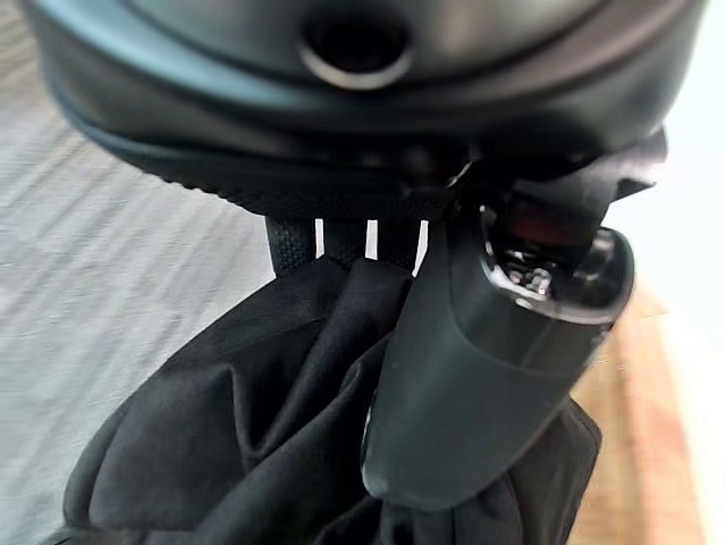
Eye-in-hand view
Relative to the camera, the spot at (x=219, y=98) sits at a depth of 4.7 centimeters.
The distance from the camera to the spot at (x=545, y=520) comes out to 9.4 centimeters.
The spot at (x=163, y=145) has a depth from the camera of 5.5 centimeters.
The z-distance from the camera to the spot at (x=67, y=394) is 45.5 centimeters.
From where the picture was taken, the spot at (x=445, y=332) is about 6.7 centimeters away.
